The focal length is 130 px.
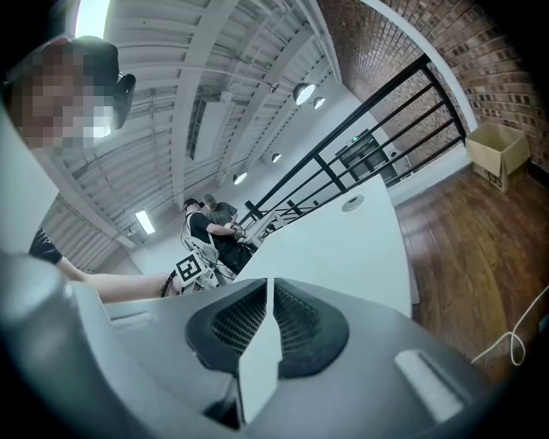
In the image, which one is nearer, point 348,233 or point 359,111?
point 348,233

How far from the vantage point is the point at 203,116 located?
164.0cm

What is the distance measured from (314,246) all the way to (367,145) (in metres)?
5.55

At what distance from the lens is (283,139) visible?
513.6 cm

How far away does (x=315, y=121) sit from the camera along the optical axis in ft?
13.92

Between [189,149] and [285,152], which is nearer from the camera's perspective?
[189,149]

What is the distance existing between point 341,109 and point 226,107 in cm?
424.6

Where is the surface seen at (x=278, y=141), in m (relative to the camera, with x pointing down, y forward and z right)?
(-3.339, 5.260, 0.249)

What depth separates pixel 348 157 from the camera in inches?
179.03

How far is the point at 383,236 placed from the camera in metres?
0.16

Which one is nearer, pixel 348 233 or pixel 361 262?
pixel 361 262

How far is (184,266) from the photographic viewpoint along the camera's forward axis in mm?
268

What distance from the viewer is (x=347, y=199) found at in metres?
0.34

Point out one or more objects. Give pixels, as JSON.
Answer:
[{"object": "cardboard box", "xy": [495, 151]}]

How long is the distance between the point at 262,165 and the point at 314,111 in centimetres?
338.0

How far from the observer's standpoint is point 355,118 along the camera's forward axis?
85.0 cm

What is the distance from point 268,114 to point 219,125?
7.811 feet

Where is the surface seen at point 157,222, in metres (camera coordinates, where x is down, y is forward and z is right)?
(0.171, 3.187, -3.539)
